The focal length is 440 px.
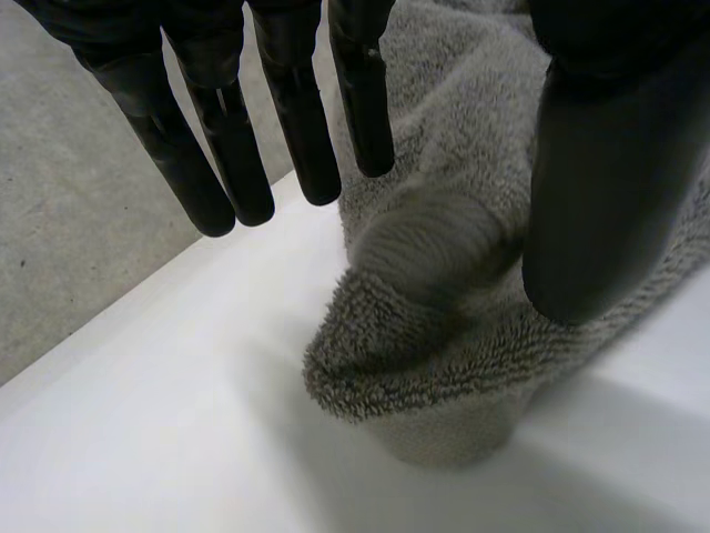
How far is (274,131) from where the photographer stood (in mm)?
647

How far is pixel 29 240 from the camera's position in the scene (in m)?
0.51

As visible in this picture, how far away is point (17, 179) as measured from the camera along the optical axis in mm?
497

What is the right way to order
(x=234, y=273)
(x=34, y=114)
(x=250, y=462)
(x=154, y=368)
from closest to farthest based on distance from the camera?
(x=250, y=462), (x=154, y=368), (x=234, y=273), (x=34, y=114)

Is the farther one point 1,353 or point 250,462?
point 1,353

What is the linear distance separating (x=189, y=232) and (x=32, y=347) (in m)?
0.23

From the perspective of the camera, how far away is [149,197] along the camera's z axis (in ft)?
1.87

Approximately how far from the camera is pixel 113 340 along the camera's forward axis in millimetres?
410

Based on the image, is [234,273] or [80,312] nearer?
[234,273]

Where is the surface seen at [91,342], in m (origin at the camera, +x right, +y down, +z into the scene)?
(-0.277, 0.076, 0.453)

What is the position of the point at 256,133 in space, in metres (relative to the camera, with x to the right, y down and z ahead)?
(-0.145, -0.200, 0.636)

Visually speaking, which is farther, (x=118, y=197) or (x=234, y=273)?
(x=118, y=197)

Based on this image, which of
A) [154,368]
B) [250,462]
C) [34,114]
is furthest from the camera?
[34,114]

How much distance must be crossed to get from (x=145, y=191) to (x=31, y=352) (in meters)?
0.24

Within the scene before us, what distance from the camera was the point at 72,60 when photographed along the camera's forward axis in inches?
20.03

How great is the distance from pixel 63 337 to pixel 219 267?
27.0 cm

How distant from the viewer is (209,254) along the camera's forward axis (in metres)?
0.49

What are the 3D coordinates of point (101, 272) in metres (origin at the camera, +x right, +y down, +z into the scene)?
(-0.326, 0.003, 0.553)

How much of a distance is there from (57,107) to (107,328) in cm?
27.1

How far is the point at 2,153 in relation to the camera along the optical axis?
1.597 ft

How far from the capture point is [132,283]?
0.57 m

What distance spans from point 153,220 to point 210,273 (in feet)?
0.69

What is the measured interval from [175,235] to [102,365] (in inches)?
10.43
